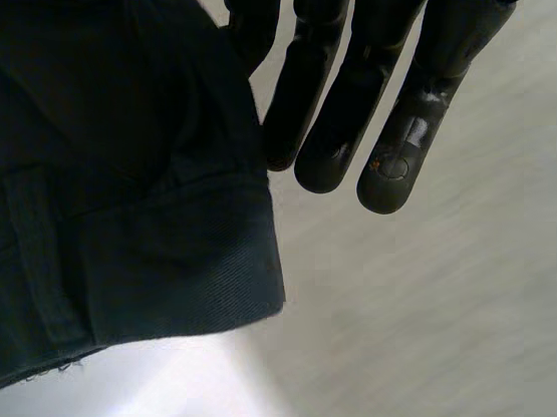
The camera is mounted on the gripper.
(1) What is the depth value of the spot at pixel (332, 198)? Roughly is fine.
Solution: around 58 cm
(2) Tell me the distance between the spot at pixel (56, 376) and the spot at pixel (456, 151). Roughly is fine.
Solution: around 52 cm
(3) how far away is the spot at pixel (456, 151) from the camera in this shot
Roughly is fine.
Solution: around 54 cm
